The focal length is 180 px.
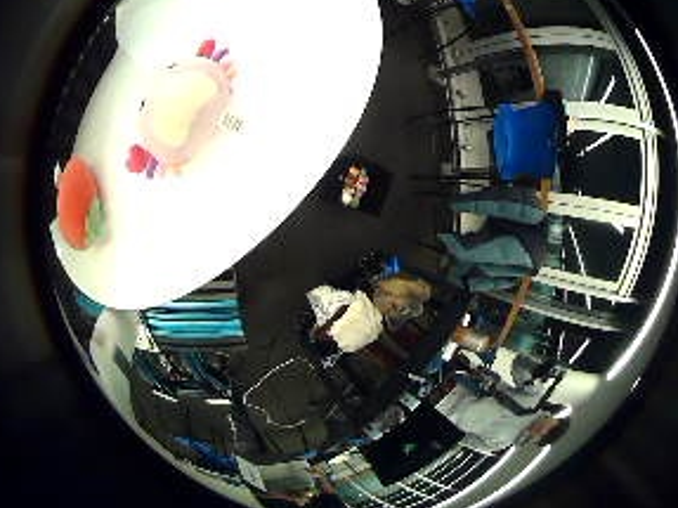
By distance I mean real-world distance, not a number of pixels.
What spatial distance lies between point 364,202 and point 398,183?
0.40m

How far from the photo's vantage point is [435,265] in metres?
1.95

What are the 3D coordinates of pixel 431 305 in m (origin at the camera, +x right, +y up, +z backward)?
(0.766, -0.482, -1.412)

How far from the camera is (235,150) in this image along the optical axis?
0.20 meters

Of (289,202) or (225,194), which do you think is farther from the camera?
(289,202)

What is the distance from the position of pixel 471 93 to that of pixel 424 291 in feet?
8.16

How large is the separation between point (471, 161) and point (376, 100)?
1.54m

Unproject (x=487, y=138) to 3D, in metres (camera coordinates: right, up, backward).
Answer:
(1.802, 1.309, -1.346)

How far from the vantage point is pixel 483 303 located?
7.827ft

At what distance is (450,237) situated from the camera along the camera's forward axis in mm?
974

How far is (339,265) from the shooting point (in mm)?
1255

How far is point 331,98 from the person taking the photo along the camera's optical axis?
21.8 cm

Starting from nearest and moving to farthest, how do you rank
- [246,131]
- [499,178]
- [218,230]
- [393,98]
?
[246,131] → [218,230] → [499,178] → [393,98]

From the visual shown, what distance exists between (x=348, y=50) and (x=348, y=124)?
0.15 metres

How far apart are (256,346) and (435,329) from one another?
115.1 cm

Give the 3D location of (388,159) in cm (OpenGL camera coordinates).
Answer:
(36.7, 70.3, -116.5)

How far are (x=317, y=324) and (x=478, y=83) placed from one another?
3.12 metres

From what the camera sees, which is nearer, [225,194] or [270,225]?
[225,194]

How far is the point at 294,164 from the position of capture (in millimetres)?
240

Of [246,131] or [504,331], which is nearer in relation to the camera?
[246,131]

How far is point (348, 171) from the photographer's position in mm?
1016

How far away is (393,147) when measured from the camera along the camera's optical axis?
114.9cm

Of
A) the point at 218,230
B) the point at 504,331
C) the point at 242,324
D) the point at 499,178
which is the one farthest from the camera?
the point at 504,331
